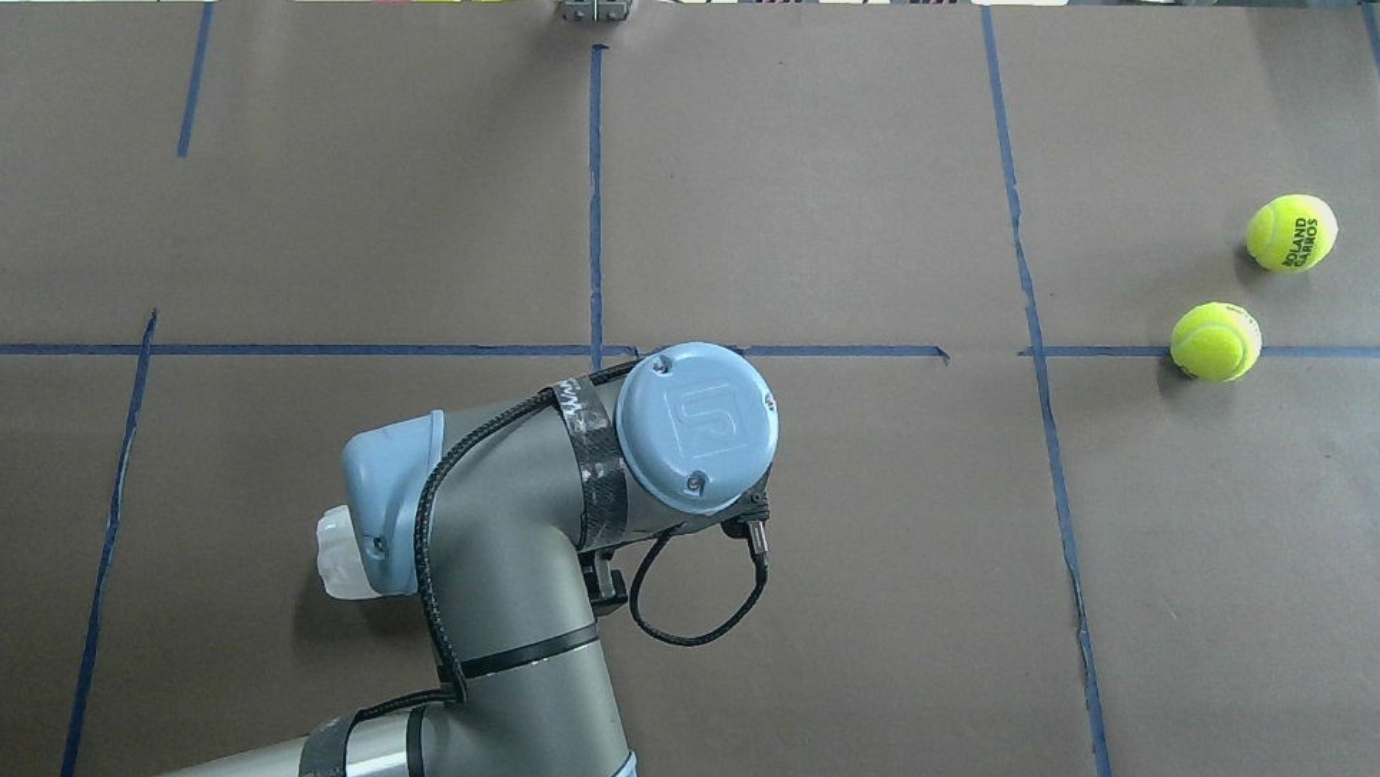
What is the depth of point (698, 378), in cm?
44.6
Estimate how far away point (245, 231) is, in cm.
93.6
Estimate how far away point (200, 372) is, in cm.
88.9
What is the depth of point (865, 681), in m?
0.794
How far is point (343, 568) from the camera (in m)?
0.765
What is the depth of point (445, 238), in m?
0.939
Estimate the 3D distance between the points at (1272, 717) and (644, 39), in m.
0.836
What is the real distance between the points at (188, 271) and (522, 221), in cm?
31.4
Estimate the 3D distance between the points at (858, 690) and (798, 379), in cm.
27.5
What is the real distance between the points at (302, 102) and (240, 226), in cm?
15.1
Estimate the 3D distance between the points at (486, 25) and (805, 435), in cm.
54.4
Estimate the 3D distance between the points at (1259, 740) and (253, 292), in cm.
92.5
